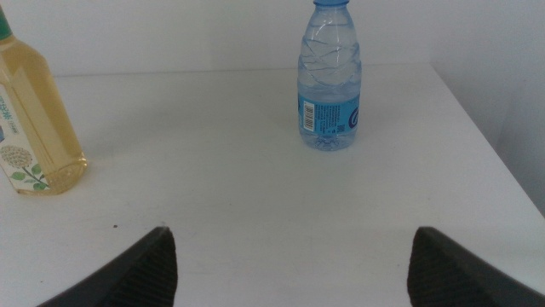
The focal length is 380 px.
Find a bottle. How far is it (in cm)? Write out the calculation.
Pixel: (329, 63)
Edge pixels: (298, 75), (360, 75)
Span in the image = 360 - 298 = 62 px
Real span ~ 6.1 cm
Depth = focal length * real span / span in the image = 380 * 6.1 / 62 = 37.4 cm
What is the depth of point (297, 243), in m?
0.32
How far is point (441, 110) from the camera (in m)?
0.49
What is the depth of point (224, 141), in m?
0.45
